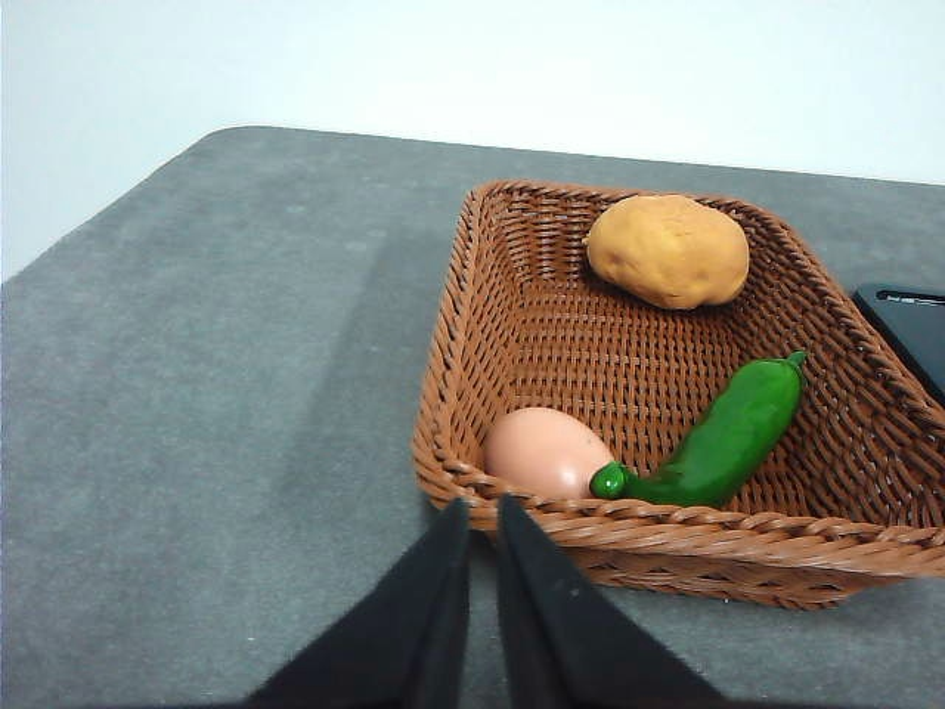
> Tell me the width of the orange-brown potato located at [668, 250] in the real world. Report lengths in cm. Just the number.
9.1
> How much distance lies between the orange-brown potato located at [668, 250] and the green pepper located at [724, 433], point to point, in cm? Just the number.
13.3
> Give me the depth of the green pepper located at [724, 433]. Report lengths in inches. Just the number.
10.8
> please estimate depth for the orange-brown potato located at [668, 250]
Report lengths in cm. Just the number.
37.2
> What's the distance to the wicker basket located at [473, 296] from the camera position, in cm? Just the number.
30.9
